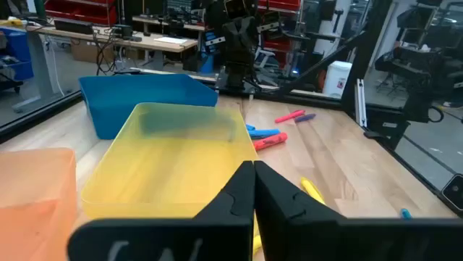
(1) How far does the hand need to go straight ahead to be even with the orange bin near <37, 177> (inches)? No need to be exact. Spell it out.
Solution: five inches
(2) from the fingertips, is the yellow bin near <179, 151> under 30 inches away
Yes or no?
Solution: yes
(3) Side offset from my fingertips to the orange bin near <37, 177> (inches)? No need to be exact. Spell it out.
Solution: left: nine inches
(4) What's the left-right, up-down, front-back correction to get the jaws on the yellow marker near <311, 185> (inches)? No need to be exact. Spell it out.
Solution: right: four inches / down: six inches / forward: nine inches
